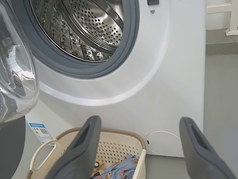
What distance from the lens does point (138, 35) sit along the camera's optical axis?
413mm

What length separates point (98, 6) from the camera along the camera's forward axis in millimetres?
745

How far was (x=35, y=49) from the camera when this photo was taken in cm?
51.6

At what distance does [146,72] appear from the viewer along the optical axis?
17.95 inches

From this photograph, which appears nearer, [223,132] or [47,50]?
[47,50]

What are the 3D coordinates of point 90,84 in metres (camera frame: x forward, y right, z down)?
(0.535, -0.075, -0.012)

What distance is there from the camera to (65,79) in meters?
0.550

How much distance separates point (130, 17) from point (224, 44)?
89.0 cm

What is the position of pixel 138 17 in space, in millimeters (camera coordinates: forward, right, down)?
(393, 38, -142)

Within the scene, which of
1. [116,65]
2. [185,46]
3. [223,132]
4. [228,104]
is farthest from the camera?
[228,104]

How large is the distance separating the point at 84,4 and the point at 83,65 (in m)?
0.330

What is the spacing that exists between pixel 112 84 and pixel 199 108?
219 mm

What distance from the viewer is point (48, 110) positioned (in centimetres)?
62.8

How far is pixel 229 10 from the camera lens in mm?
1064

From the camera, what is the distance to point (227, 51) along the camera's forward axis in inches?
42.77

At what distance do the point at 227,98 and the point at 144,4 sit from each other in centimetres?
60.1

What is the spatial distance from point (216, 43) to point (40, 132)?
0.985 metres

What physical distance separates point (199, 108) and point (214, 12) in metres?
0.880

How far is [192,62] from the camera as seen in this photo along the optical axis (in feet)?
1.274

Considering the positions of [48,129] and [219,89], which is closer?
[48,129]

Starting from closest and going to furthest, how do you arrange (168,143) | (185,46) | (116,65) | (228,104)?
(185,46) → (116,65) → (168,143) → (228,104)

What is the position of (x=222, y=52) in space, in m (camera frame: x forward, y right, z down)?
(1.097, 0.587, -0.210)

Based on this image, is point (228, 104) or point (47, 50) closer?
point (47, 50)
